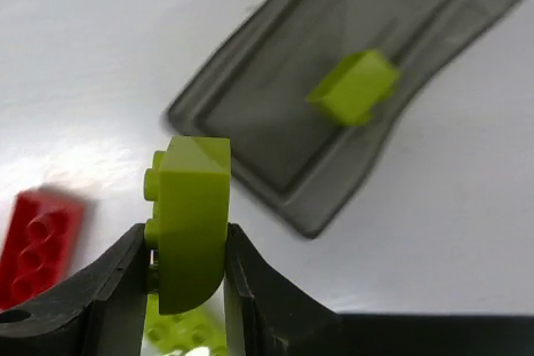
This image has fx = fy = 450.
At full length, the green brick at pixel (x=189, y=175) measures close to 5.3 centimetres.
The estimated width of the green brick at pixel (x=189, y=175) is 2.4 centimetres.
